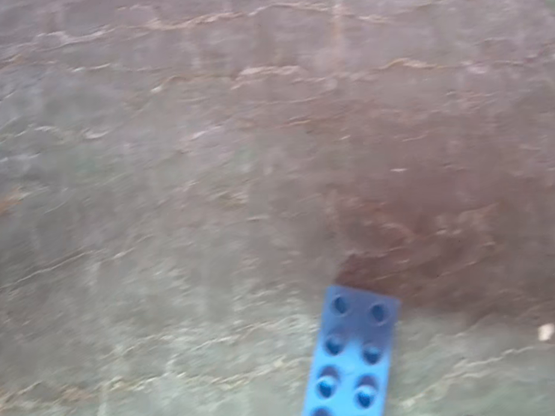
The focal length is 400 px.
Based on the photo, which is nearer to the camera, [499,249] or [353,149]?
[499,249]

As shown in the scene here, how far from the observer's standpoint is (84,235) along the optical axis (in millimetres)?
228

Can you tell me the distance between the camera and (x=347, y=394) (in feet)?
0.54

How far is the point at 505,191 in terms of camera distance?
190 millimetres

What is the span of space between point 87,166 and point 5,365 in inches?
4.06

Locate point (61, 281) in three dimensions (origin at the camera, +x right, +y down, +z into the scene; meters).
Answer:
(-0.111, 0.036, 0.224)

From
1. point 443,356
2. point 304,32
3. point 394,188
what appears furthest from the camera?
point 304,32

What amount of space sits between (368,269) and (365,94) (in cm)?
8.9

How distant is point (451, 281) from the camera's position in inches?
7.27

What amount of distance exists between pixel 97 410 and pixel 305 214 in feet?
0.44

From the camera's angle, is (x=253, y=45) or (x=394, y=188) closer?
(x=394, y=188)

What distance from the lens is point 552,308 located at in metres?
0.17

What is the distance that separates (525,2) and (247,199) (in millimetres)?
182

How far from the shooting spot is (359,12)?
0.23m

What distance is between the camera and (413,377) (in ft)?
0.58

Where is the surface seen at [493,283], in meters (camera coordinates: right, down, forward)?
(0.103, 0.033, 0.180)

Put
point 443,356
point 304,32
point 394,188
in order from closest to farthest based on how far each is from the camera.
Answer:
point 443,356, point 394,188, point 304,32

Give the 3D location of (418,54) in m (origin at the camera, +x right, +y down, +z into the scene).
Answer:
(0.078, -0.078, 0.217)

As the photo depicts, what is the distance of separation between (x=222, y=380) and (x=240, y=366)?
0.01 m

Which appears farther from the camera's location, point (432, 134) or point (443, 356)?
point (432, 134)

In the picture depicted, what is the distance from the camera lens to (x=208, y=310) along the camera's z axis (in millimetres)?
205

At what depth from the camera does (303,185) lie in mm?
211

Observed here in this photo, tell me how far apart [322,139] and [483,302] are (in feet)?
0.36
